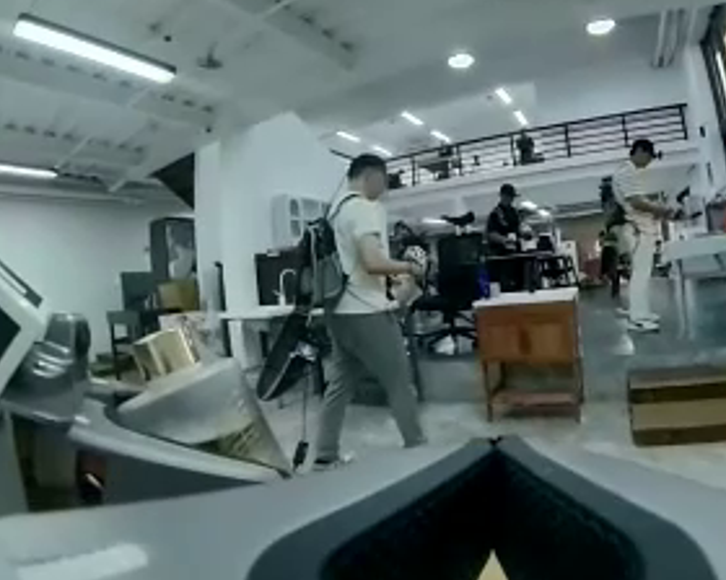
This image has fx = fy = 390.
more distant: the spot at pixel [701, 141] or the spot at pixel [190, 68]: The spot at pixel [701, 141].
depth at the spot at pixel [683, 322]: 2.4 m.
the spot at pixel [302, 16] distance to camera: 2.4 m.
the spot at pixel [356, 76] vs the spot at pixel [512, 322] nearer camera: The spot at pixel [512, 322].
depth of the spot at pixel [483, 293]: 2.3 m.
